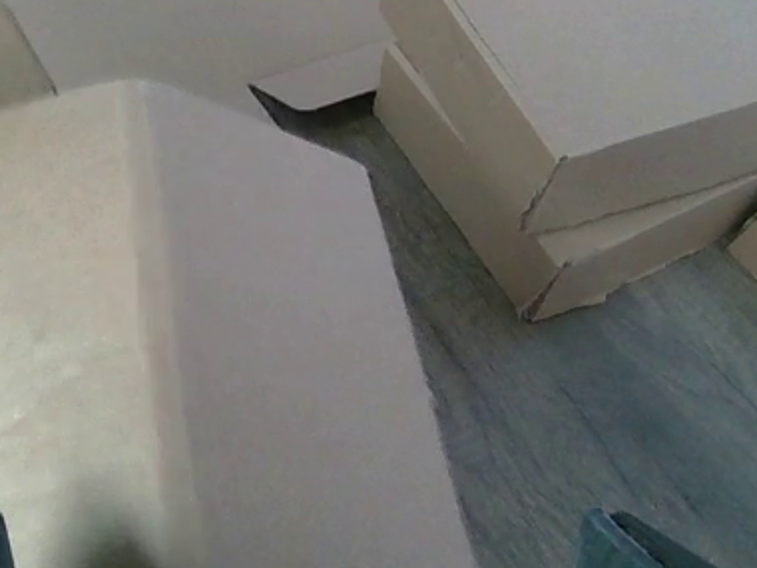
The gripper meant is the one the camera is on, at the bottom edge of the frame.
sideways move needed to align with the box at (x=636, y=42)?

0.182m right.

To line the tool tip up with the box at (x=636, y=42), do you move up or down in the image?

Up.

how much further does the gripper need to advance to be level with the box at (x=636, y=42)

0.354m.

